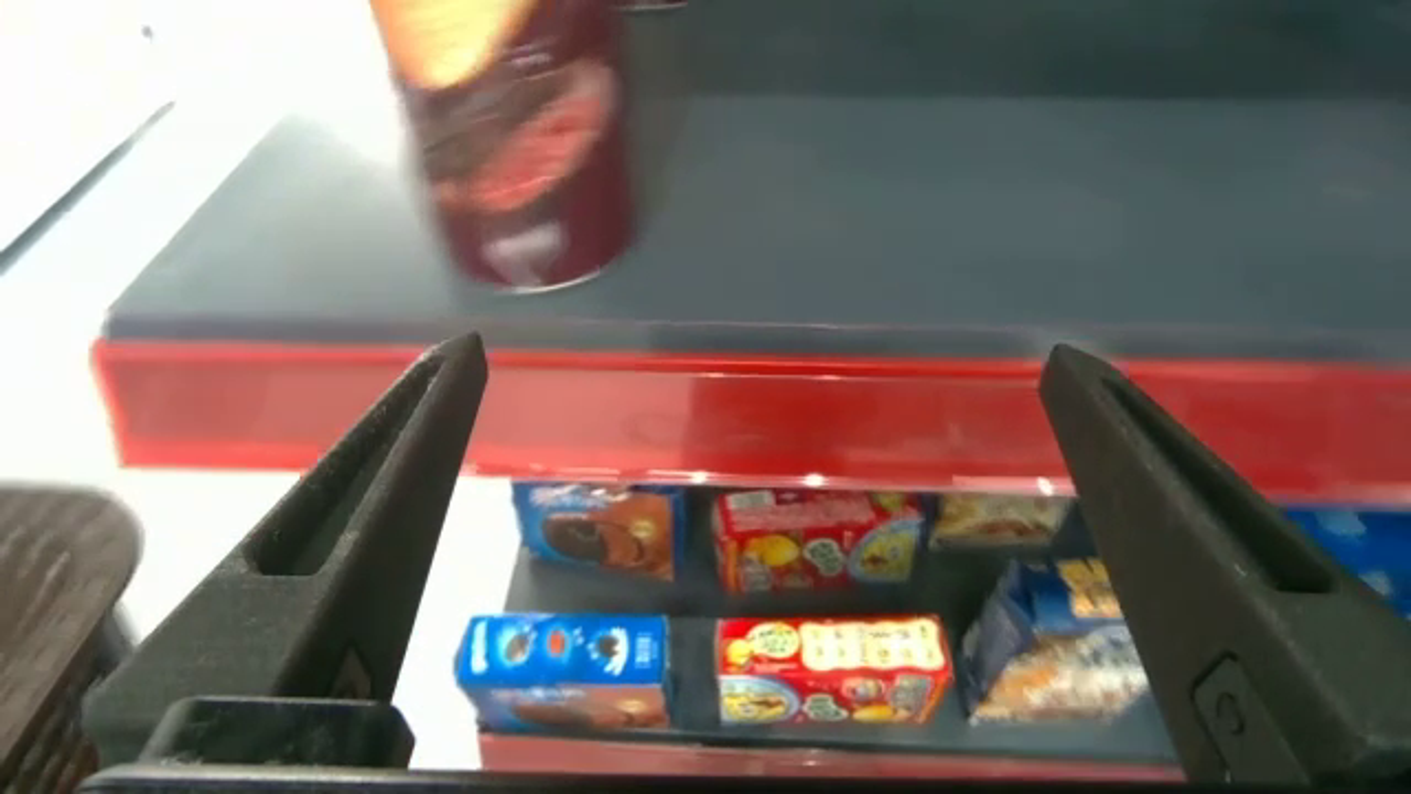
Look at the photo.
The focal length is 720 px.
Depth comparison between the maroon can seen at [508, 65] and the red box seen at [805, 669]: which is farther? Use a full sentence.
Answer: Comparing how far the maroon can seen at [508, 65] and the red box seen at [805, 669] are from the camera, the farther is the red box.
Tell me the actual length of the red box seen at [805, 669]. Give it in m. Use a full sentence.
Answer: At full length, the red box seen at [805, 669] measures close to 0.158 metres.
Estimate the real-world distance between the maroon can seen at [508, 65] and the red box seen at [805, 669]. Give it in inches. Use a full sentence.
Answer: Going straight from the maroon can seen at [508, 65] to the red box seen at [805, 669] covers 16.5 inches.
